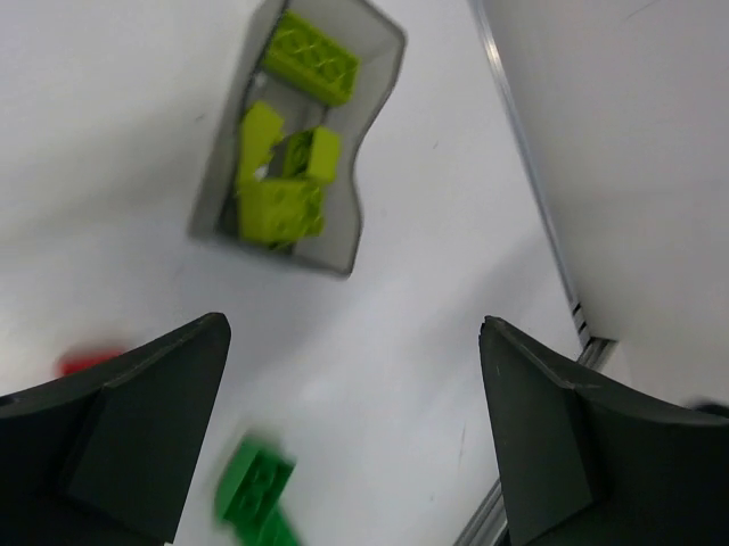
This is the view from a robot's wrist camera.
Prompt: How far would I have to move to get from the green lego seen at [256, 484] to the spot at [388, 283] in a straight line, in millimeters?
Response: 170 mm

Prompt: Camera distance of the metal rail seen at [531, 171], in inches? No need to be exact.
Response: 19 in

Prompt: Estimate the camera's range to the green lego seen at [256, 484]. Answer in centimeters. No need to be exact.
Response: 26 cm

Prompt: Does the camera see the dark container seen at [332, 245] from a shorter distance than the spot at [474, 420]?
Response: yep

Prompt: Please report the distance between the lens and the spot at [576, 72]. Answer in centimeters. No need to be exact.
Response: 45 cm

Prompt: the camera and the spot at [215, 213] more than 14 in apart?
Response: nope

